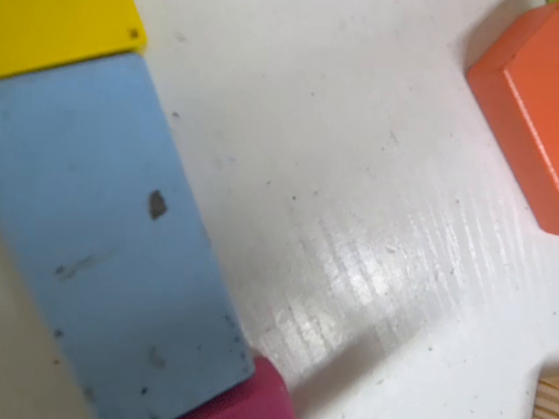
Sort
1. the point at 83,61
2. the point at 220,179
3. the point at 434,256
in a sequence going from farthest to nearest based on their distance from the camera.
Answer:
the point at 434,256, the point at 220,179, the point at 83,61

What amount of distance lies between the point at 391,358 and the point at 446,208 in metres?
0.043

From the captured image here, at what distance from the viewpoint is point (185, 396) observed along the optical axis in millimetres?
89

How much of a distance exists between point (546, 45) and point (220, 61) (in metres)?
0.084

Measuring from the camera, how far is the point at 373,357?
0.388 ft

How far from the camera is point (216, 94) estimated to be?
9.7 centimetres

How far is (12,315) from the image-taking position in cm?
9.2

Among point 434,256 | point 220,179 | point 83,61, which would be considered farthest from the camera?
point 434,256

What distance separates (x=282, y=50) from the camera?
0.328 ft

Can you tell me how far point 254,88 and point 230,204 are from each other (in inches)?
0.94

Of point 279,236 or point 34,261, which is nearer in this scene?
point 34,261

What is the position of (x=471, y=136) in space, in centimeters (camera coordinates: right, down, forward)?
(5.6, -2.0, 12.0)

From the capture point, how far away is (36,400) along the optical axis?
0.095 metres

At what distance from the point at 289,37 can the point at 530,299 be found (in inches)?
4.35

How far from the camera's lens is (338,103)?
0.106 m

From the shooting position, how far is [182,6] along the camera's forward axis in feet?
0.306

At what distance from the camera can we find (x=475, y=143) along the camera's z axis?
12.1cm

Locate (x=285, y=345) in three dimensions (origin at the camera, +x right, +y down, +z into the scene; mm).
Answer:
(2, 32, 110)

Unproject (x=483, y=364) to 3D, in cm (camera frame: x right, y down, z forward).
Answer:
(6.7, 4.8, 13.3)

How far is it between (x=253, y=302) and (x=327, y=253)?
2.1 cm

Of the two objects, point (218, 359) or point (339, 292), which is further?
point (339, 292)
